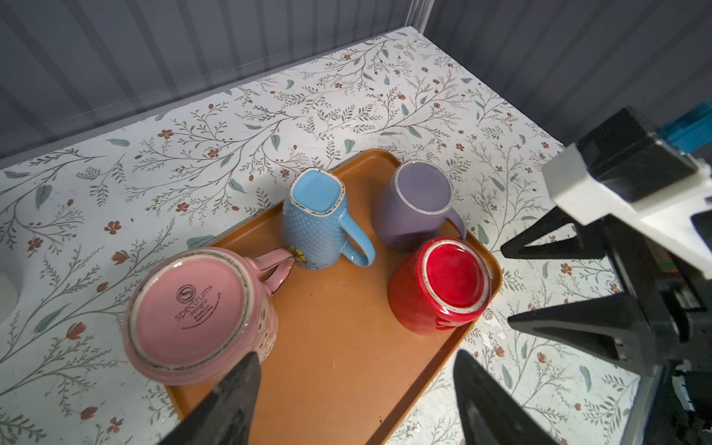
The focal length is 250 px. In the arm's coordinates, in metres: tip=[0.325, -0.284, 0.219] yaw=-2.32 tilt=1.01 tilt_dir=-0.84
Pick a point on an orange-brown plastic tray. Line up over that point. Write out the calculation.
Orange-brown plastic tray: pixel (349, 368)
Spot straight below the gripper: (327, 376)
Error right in the picture ~ 0.024 m
Error up in the picture ~ 0.007 m
Picture right, in the arm's axes = (cos(yaw), sin(yaw)) = (cos(-2.32), sin(-2.32)) = (-0.681, -0.732)
Picture up, in the arm's axes = (-sin(yaw), cos(yaw)) = (0.732, -0.681)
Move = error right * picture right + error up * picture up = 0.024 * (-0.681, -0.732) + 0.007 * (0.732, -0.681) = (-0.011, -0.022) m
New position = tip + move = (0.325, -0.284) + (-0.011, -0.022) = (0.314, -0.306) m
Distance to move = sqrt((-0.011)**2 + (-0.022)**2) = 0.025 m
Lined up already (within 0.02 m)? 0.025 >= 0.02, so no
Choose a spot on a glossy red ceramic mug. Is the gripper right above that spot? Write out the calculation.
Glossy red ceramic mug: pixel (441, 283)
Spot straight below the gripper: (327, 376)
Error right in the picture ~ 0.102 m
Error up in the picture ~ 0.071 m
Picture right, in the arm's axes = (cos(yaw), sin(yaw)) = (cos(-2.32), sin(-2.32)) = (-0.681, -0.732)
Picture up, in the arm's axes = (-sin(yaw), cos(yaw)) = (0.732, -0.681)
Move = error right * picture right + error up * picture up = 0.102 * (-0.681, -0.732) + 0.071 * (0.732, -0.681) = (-0.017, -0.123) m
New position = tip + move = (0.325, -0.284) + (-0.017, -0.123) = (0.308, -0.407) m
Distance to move = sqrt((-0.017)**2 + (-0.123)**2) = 0.124 m
Lined up (within 0.02 m)? 0.124 >= 0.02, so no
